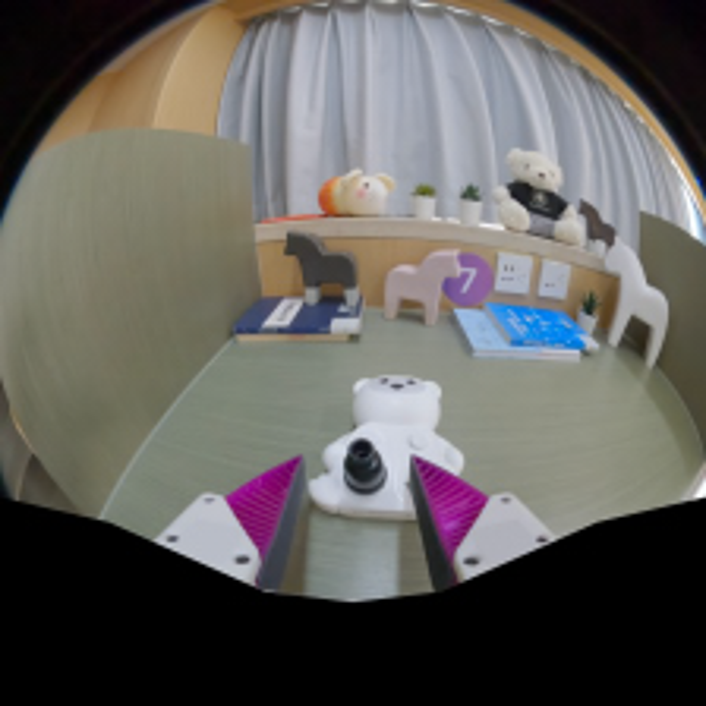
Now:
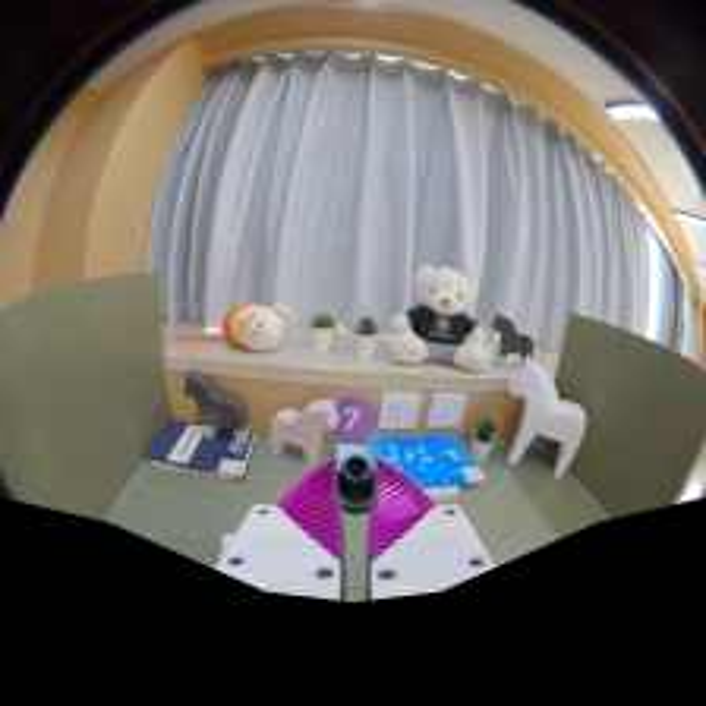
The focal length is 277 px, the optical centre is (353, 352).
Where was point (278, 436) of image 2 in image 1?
[395, 293]
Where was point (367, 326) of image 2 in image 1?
[471, 192]
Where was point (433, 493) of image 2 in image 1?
[560, 354]
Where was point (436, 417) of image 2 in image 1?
[546, 285]
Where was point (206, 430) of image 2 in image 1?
[308, 295]
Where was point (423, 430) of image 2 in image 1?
[535, 298]
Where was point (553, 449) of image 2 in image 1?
[640, 338]
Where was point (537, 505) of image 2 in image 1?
[641, 383]
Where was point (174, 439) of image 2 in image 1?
[269, 310]
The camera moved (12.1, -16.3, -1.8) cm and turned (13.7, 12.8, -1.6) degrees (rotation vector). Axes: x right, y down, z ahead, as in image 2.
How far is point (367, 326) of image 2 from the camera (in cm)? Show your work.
Match in image 1: (471, 192)
Lens distortion: too large to triangulate
Estimated depth ≈ 65.5 cm
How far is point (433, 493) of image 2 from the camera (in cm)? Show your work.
Match in image 1: (560, 354)
Lens distortion: too large to triangulate
Estimated depth ≈ 47.5 cm
